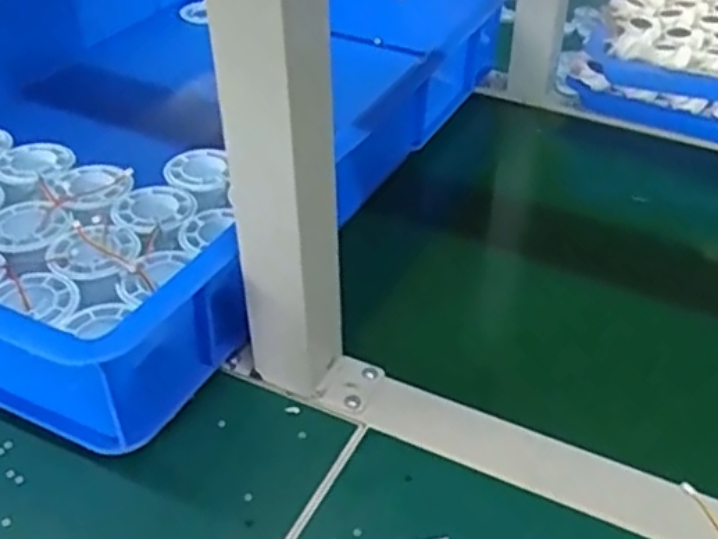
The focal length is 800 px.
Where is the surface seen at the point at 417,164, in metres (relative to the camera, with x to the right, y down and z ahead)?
(0.051, -0.091, 0.690)

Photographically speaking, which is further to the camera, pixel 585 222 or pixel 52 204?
pixel 585 222

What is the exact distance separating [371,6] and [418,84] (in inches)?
8.73

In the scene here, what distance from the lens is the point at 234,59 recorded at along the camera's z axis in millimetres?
349

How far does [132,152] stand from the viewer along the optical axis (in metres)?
0.775

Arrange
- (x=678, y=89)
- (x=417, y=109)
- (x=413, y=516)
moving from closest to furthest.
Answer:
1. (x=413, y=516)
2. (x=417, y=109)
3. (x=678, y=89)

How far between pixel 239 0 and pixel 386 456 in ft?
0.860

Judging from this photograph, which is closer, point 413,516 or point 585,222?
point 413,516

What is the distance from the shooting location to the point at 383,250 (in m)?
0.668

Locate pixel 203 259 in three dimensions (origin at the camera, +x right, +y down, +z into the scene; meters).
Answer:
(-0.086, -0.006, 0.450)

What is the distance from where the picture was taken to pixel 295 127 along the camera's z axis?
1.214 feet

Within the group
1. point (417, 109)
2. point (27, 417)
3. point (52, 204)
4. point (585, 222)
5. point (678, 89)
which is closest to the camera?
point (27, 417)

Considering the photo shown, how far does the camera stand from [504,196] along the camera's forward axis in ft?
2.665

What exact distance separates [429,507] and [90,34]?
1.987 feet

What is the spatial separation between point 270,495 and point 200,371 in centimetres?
9.6

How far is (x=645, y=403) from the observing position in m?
0.674

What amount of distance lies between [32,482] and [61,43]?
1.610 ft

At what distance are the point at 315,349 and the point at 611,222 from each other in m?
0.404

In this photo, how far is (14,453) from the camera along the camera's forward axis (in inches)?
18.33

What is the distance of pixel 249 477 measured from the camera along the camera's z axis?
447mm

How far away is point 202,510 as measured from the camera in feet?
1.424

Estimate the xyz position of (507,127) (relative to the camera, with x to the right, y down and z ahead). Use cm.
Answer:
(14.9, -14.3, 79.1)

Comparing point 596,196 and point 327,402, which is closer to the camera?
point 327,402
